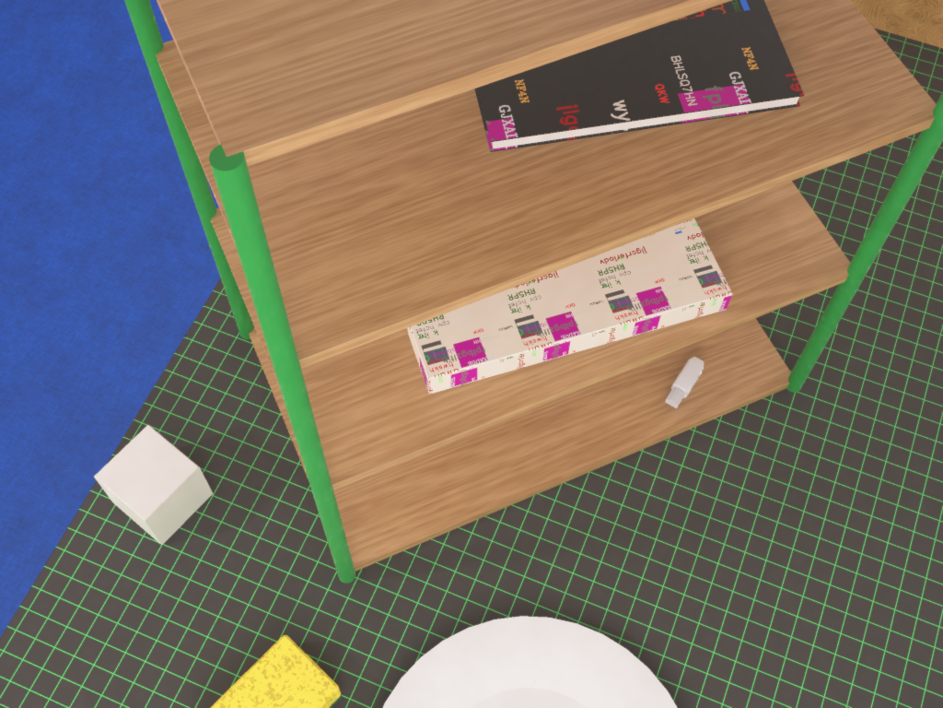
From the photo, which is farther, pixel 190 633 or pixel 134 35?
pixel 134 35

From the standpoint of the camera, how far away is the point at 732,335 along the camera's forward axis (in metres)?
1.066

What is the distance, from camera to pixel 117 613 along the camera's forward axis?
0.948 metres

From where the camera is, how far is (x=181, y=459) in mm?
948

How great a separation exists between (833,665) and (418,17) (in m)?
0.662

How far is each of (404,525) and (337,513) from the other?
153 millimetres

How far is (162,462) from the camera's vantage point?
0.947 metres

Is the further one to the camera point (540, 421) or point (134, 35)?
point (134, 35)

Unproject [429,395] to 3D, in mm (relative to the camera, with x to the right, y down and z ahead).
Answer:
(-30, 30, 830)

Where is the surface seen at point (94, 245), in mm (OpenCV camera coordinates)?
(-691, -198, 2111)

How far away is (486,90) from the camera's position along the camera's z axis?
2.346 ft

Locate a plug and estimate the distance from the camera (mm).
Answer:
(685,381), 1026 mm

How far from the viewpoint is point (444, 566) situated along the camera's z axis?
3.180 feet

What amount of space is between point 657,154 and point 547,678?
440 mm

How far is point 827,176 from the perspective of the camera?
1165mm

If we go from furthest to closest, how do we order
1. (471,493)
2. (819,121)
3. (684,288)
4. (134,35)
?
(134,35) → (471,493) → (684,288) → (819,121)

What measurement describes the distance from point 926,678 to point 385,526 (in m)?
0.457

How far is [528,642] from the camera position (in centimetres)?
92.7
